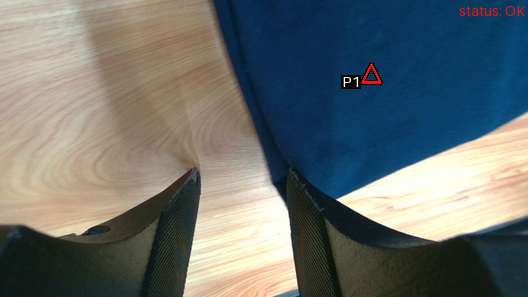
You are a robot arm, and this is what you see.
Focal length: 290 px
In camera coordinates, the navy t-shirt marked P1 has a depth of 145 mm.
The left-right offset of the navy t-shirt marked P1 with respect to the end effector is 64 mm to the right.
